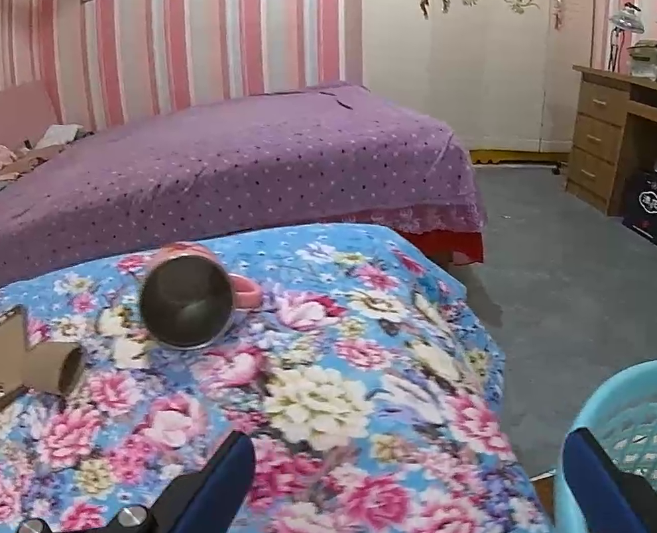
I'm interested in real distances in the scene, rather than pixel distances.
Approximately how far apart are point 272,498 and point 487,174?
7.806ft

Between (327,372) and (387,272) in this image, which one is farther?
(387,272)

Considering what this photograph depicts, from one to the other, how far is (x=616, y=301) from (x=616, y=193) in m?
0.866

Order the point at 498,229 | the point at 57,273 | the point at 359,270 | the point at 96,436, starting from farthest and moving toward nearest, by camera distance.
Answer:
the point at 498,229 > the point at 57,273 > the point at 359,270 > the point at 96,436

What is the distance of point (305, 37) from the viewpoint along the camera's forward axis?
2522mm

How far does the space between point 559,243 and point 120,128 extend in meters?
2.309

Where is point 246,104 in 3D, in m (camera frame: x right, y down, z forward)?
(-0.431, -0.803, 1.901)

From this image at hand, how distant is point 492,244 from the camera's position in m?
1.485

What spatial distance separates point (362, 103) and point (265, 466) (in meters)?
1.416

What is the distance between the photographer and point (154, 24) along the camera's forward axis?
7.559 feet

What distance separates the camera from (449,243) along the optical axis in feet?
3.523

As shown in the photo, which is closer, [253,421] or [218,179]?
[253,421]

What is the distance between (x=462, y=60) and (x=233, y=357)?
7.853ft

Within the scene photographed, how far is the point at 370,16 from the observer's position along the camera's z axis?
6.441 feet

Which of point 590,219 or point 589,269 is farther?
point 590,219

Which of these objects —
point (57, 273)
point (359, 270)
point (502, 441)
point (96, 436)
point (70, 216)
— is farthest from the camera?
point (70, 216)

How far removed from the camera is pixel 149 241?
3.161 ft

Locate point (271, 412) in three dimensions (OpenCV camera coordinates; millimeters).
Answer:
(-38, 89, 242)

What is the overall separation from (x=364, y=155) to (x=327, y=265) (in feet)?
2.120

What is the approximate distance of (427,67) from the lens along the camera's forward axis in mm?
2133

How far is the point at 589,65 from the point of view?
2.135 meters

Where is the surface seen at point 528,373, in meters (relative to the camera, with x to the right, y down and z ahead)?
(0.483, 0.258, 0.886)

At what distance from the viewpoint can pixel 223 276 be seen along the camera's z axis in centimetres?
30.7
